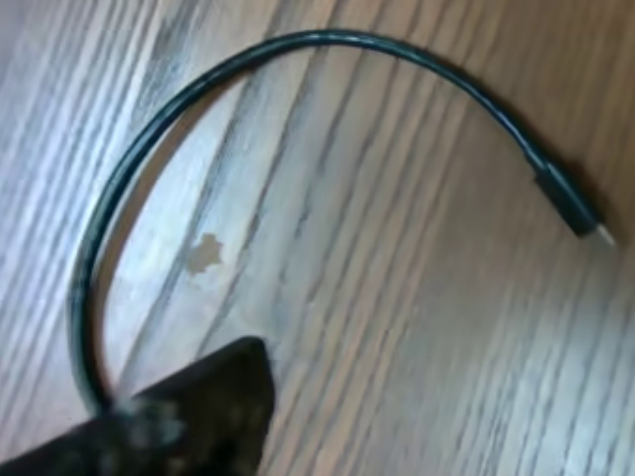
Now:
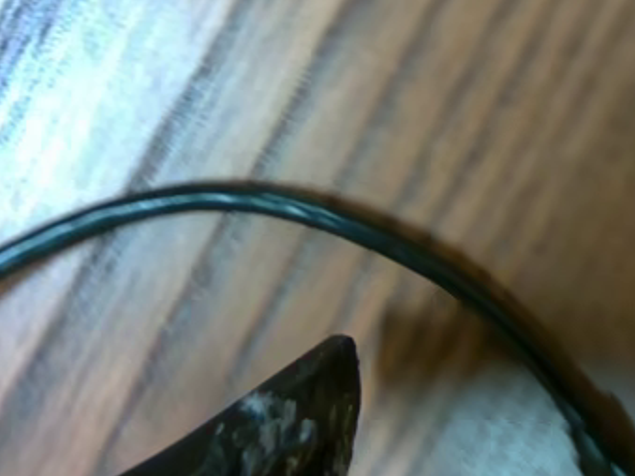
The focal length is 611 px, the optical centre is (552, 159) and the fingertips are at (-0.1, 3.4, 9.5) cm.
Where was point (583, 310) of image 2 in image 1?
[525, 86]
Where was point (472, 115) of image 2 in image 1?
out of view
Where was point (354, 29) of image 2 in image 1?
out of view
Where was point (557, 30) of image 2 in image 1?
out of view
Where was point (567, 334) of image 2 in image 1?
[517, 101]
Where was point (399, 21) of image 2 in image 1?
out of view
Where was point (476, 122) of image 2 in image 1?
out of view
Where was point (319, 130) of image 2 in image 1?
out of view
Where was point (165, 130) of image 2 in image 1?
out of view
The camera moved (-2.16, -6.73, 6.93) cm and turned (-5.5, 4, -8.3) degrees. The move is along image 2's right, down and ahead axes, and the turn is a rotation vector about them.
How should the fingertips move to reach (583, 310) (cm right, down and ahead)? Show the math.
Same point in image 1: (525, 86)
Lens distortion: small
Without the rotation = (525, 86) rotated by (5.5, -4, 8.3) degrees = (497, 19)
Disparity in y = 19 - 310 = -291 px
Pixels from centre = 19 - 159 = -140 px
Depth = (focal length * move down - pixels from centre * move ahead) / disparity = (611 * (-6.73) - (-140) * 6.93) / (-291) = (-4112.03 - (-970.2)) / (-291) = -3141.83 / (-291) = 10.8 cm
Right of the camera = (x - centre x) * depth / focal length = (583 - 552) * 10.8 / 611 = 0.5 cm
Down from the camera = (y - centre y) * depth / focal length = (310 - 159) * 10.8 / 611 = 2.7 cm
From the fingertips = (right, down, depth) - fingertips = (0.5, 2.7, 10.8) - (-0.1, 3.4, 9.5) = (0.6, -0.7, 1.3) cm
If I closed now, would that point be between the fingertips? maybe
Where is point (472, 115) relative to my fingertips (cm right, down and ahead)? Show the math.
Same point in image 1: out of view, so can't triangulate
Depth by eye ~ 10.2 cm
Right of the camera = (x - centre x) * depth / focal length = (472 - 552) * 10.2 / 611 = -1.3 cm
Down from the camera = (y - centre y) * depth / focal length = (115 - 159) * 10.2 / 611 = -0.7 cm
From the fingertips = (right, down, depth) - fingertips = (-1.3, -0.7, 10.2) - (-0.1, 3.4, 9.5) = (-1.2, -4.1, 0.7) cm
If I closed now, would that point be between the fingertips? no
